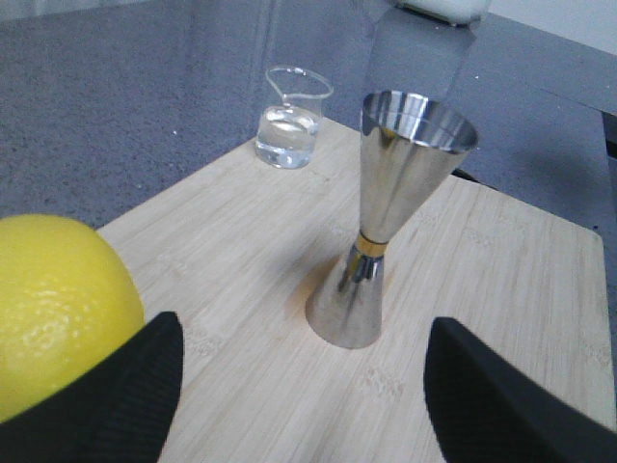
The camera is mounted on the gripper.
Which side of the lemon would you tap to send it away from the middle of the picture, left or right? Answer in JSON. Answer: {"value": "right"}
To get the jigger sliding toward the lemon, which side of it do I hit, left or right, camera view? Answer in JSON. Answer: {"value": "right"}
